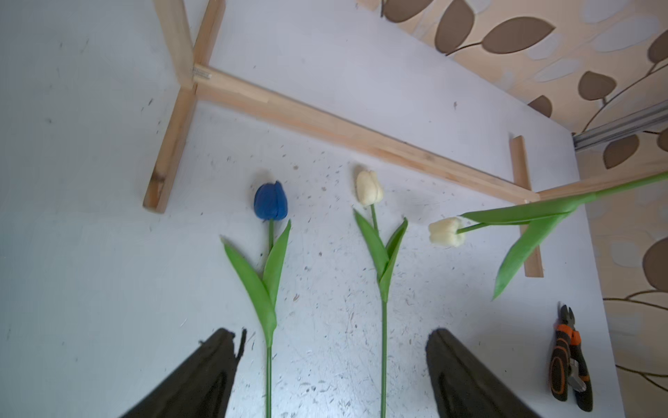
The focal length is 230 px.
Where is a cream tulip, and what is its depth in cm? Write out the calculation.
Position in the image: (370, 189)
Edge pixels: (364, 171), (372, 204)
Size in pixels = sqrt((372 - 364)^2 + (204 - 171)^2) = 34 px
Physical size: about 4.4 cm
Distance = focal length * physical size / size in pixels = 230 * 4.4 / 34 = 29.8 cm
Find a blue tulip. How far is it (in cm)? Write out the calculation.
Position in the image: (270, 205)
Edge pixels: (254, 200), (286, 200)
Size in pixels = 286 - 254 = 32 px
Physical size: about 3.6 cm
Distance = focal length * physical size / size in pixels = 230 * 3.6 / 32 = 25.9 cm
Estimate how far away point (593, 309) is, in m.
0.499
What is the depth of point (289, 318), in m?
0.263
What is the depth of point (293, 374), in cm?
25.1
